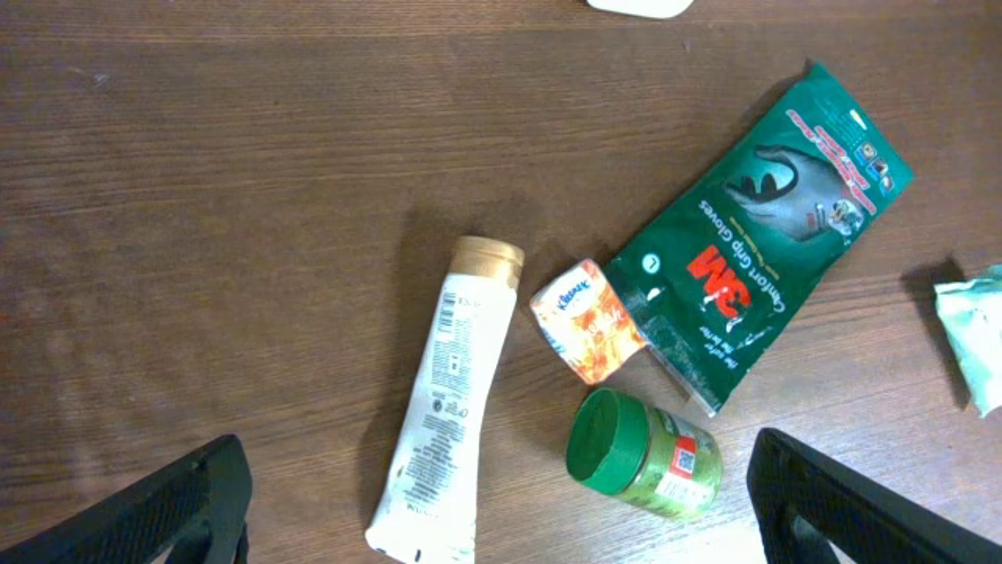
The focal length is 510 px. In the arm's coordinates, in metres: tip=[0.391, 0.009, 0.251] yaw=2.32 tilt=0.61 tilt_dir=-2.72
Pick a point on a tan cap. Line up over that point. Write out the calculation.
Tan cap: at (486, 257)
Spot straight below the gripper: (412, 376)
Offset right in the picture ~ 0.040 m
Offset up in the picture ~ 0.077 m
Picture right, in the arm's axes = (cos(yaw), sin(yaw)) = (cos(2.32), sin(2.32)) = (-0.681, 0.732)
Picture up, in the arm's axes = (-sin(yaw), cos(yaw)) = (-0.732, -0.681)
Move = offset right * picture right + offset up * picture up = 0.040 * (-0.681, 0.732) + 0.077 * (-0.732, -0.681) = (-0.084, -0.023) m
New position = tip + move = (0.391, 0.009) + (-0.084, -0.023) = (0.307, -0.014) m
Distance to move = sqrt((-0.084)**2 + (-0.023)**2) = 0.087 m
Lined up before the move (within 0.02 m)? 0.087 >= 0.02, so no
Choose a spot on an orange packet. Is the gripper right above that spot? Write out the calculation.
Orange packet: at (586, 321)
Spot straight below the gripper: (412, 376)
Offset right in the picture ~ 0.115 m
Offset up in the picture ~ 0.039 m
Picture right, in the arm's axes = (cos(yaw), sin(yaw)) = (cos(2.32), sin(2.32)) = (-0.681, 0.732)
Picture up, in the arm's axes = (-sin(yaw), cos(yaw)) = (-0.732, -0.681)
Move = offset right * picture right + offset up * picture up = 0.115 * (-0.681, 0.732) + 0.039 * (-0.732, -0.681) = (-0.107, 0.058) m
New position = tip + move = (0.391, 0.009) + (-0.107, 0.058) = (0.284, 0.067) m
Distance to move = sqrt((-0.107)**2 + 0.058**2) = 0.122 m
Lined up (within 0.02 m)? 0.122 >= 0.02, so no
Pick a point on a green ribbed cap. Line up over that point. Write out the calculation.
Green ribbed cap: at (606, 445)
Spot straight below the gripper: (412, 376)
Offset right in the picture ~ 0.117 m
Offset up in the picture ~ -0.040 m
Picture right, in the arm's axes = (cos(yaw), sin(yaw)) = (cos(2.32), sin(2.32)) = (-0.681, 0.732)
Picture up, in the arm's axes = (-sin(yaw), cos(yaw)) = (-0.732, -0.681)
Move = offset right * picture right + offset up * picture up = 0.117 * (-0.681, 0.732) + (-0.040) * (-0.732, -0.681) = (-0.050, 0.113) m
New position = tip + move = (0.391, 0.009) + (-0.050, 0.113) = (0.341, 0.122) m
Distance to move = sqrt((-0.050)**2 + 0.113**2) = 0.124 m
Lined up before the move (within 0.02 m)? 0.124 >= 0.02, so no
